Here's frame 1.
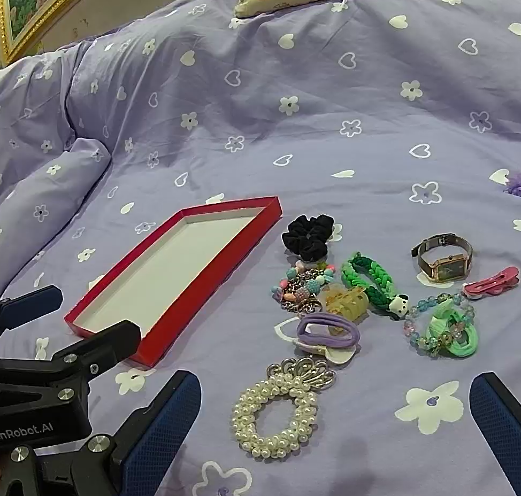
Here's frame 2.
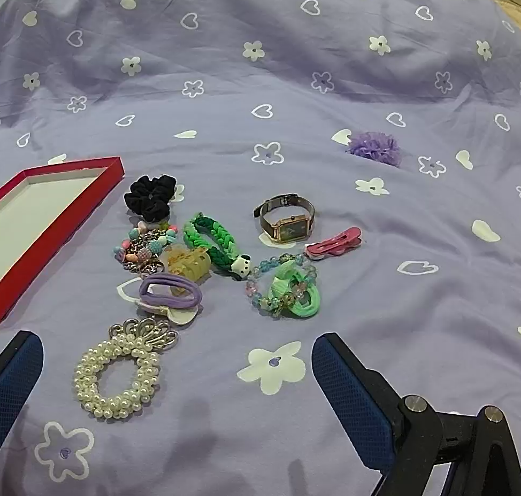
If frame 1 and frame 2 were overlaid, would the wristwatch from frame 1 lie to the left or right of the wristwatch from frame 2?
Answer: right
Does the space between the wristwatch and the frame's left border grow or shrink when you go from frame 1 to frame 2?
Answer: shrink
